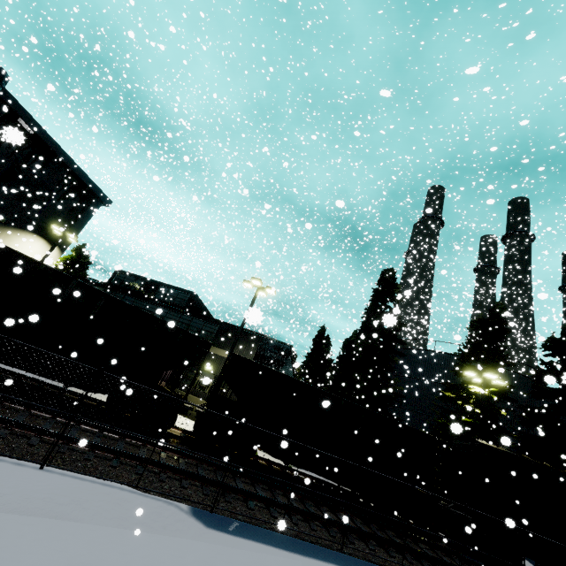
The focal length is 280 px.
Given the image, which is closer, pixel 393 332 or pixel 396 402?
pixel 393 332

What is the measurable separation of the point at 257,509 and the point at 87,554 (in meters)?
5.59

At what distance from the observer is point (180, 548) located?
4922 mm

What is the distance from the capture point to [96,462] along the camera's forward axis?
714 centimetres

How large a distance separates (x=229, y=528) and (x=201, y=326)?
18220 millimetres

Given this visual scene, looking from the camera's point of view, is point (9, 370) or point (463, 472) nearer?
point (9, 370)

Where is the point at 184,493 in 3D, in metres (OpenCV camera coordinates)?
(-2.63, 5.60, 7.55)

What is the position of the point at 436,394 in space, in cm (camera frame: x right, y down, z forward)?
(1435, 1046, 2647)

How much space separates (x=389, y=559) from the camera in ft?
28.7

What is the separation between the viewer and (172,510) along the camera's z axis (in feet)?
22.0

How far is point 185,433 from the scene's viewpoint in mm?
14203

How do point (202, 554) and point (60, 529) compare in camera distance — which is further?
point (202, 554)

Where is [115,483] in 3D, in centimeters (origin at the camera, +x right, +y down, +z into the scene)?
(-397, 475, 671)

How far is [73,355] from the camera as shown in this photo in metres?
7.71

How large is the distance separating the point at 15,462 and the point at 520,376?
3428cm

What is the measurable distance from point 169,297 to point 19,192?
586 inches

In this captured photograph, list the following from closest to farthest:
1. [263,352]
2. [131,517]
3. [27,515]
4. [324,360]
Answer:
[27,515] → [131,517] → [324,360] → [263,352]

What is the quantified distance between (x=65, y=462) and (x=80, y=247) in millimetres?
24395

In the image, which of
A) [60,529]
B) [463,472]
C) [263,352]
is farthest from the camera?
[263,352]

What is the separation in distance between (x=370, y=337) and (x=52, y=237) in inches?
1235

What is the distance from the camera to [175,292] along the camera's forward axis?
99.3ft

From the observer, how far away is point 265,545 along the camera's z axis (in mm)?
7426

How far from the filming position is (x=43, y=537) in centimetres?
392
